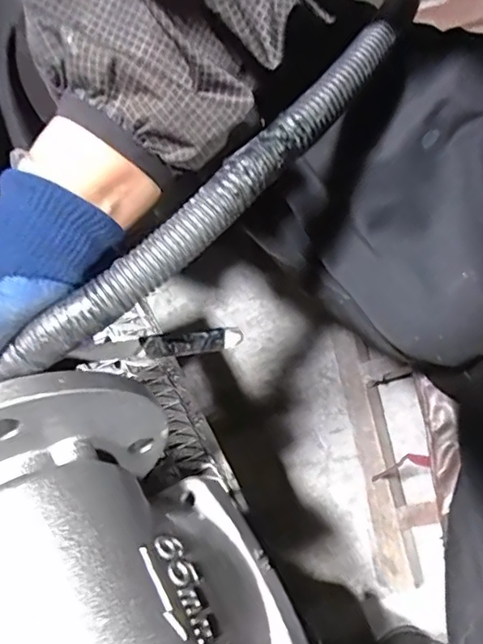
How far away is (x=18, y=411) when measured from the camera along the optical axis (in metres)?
0.25

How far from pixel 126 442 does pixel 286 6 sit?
0.777 feet

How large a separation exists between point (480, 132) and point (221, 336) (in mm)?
193

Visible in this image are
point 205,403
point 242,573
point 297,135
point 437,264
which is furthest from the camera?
point 205,403

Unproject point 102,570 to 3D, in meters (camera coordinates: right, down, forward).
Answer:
(-0.062, 0.111, 0.237)

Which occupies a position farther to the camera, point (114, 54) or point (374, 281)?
point (374, 281)

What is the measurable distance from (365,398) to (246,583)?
38.0 cm

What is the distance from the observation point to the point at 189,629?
0.799ft

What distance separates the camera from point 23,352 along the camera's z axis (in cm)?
25.2

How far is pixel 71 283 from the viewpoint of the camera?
0.867ft

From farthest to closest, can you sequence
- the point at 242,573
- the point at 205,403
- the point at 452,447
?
the point at 205,403 > the point at 452,447 > the point at 242,573

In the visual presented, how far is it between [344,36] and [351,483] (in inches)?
18.14

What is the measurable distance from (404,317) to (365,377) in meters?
0.30

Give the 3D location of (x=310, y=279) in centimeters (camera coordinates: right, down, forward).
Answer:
(4.8, -2.8, 39.4)

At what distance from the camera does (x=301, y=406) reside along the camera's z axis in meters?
0.68

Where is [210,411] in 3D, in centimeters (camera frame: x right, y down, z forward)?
(-3.8, 10.9, 66.7)

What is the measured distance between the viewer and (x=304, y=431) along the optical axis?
666mm

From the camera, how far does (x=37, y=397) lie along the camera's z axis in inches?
9.90

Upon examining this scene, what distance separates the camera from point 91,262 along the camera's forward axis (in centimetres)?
27.2

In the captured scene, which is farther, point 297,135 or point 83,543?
point 297,135

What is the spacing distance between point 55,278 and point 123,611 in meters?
0.15

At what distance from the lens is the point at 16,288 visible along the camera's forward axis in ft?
0.81

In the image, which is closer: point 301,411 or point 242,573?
point 242,573
